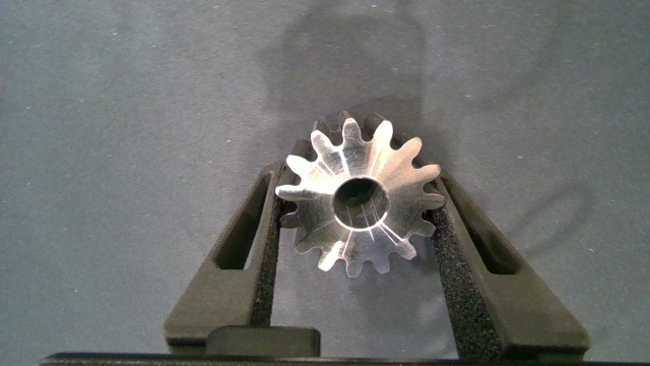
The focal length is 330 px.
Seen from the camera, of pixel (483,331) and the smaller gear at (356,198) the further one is the smaller gear at (356,198).
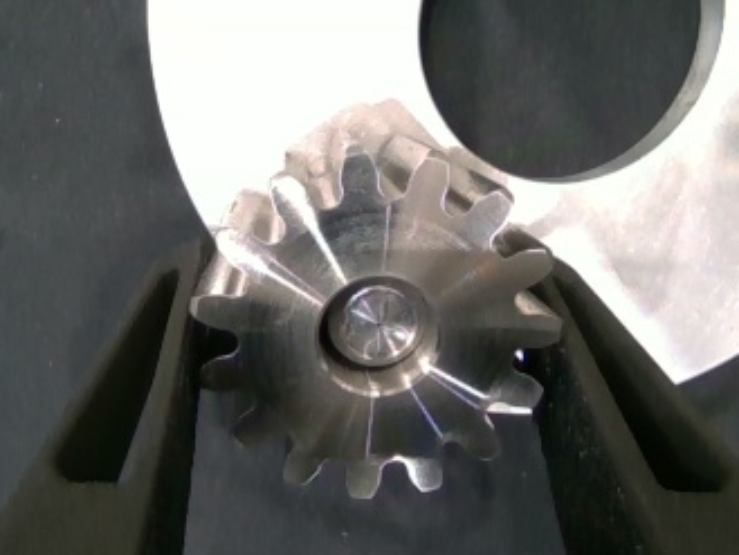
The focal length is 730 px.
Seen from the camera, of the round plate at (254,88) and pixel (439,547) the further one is pixel (439,547).
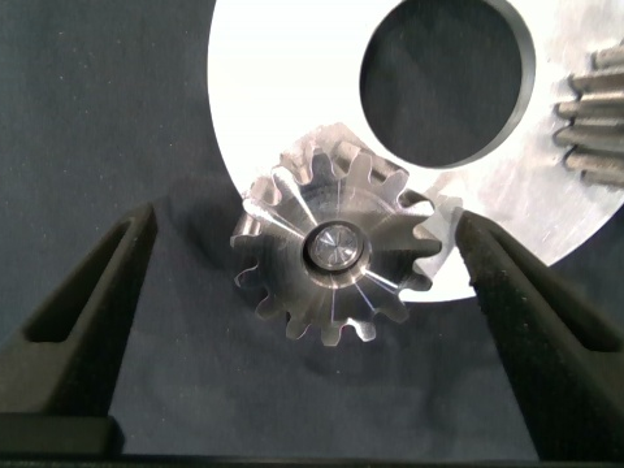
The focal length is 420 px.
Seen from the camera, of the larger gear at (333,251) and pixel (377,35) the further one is pixel (377,35).
